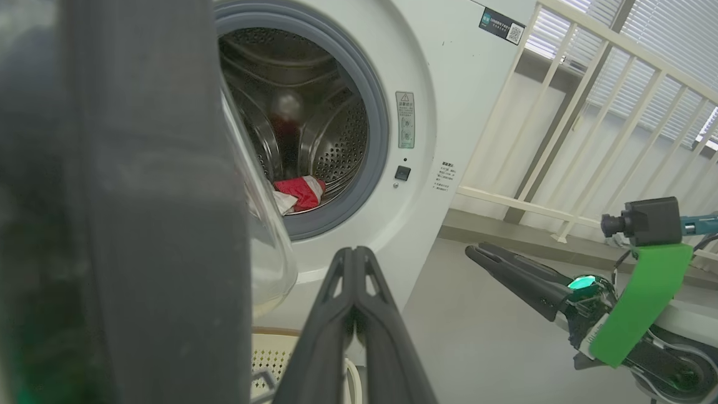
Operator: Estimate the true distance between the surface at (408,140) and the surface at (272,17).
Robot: 24.3 cm
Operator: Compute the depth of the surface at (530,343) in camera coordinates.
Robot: 86.2 cm
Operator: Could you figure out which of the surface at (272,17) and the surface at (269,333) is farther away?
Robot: the surface at (269,333)
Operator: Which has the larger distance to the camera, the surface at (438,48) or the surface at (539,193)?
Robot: the surface at (539,193)
